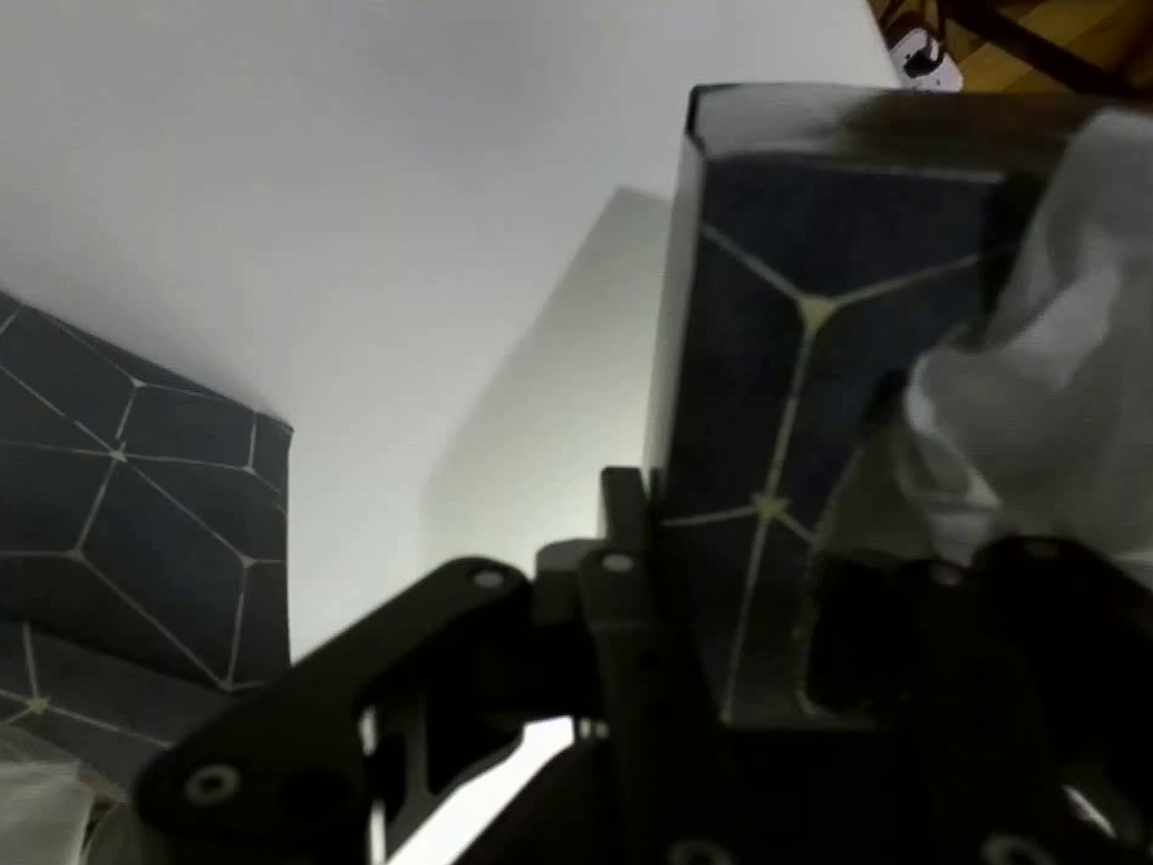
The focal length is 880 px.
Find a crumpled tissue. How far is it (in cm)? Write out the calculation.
Pixel: (1080, 385)
Opposite edges: (1042, 534), (1138, 114)
Apparent span = √((1138 - 1042)² + (534 - 114)²) = 431 px
Physical span ≈ 5.6 cm
Distance from the camera = focal length · physical span / apparent span = 880 · 5.6 / 431 = 11.4 cm
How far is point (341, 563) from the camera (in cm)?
33.3
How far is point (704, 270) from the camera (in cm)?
11.8
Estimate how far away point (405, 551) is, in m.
0.34
